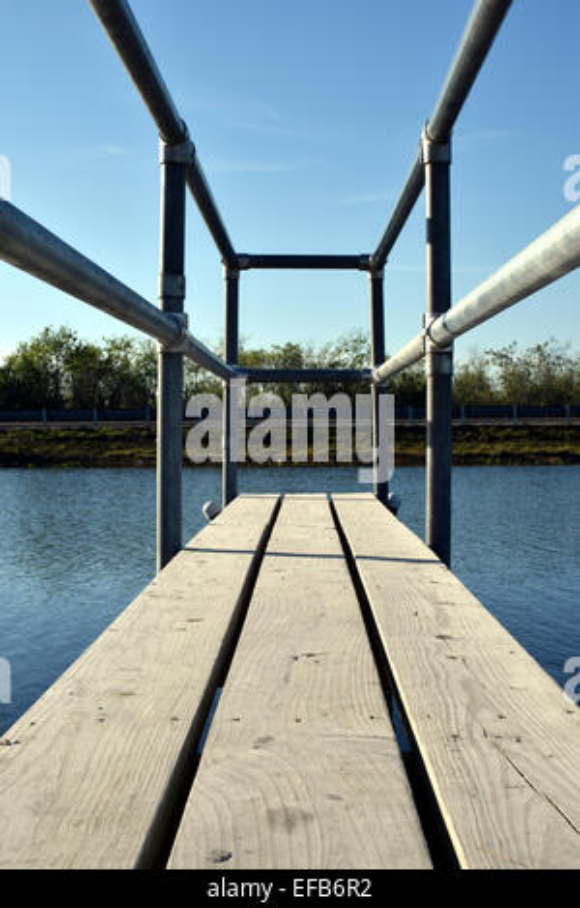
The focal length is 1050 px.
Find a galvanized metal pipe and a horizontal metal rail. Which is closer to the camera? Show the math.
Galvanized metal pipe: at (439, 356), depth ≈ 282.4 cm
Horizontal metal rail: at (304, 261), depth ≈ 441.8 cm
Comparison: 282.4 < 441.8
Closer to the camera: galvanized metal pipe
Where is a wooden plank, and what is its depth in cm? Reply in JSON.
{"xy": [302, 727], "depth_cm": 180.1}
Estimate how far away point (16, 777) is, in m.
1.697
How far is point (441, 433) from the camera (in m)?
2.834
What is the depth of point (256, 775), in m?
1.710
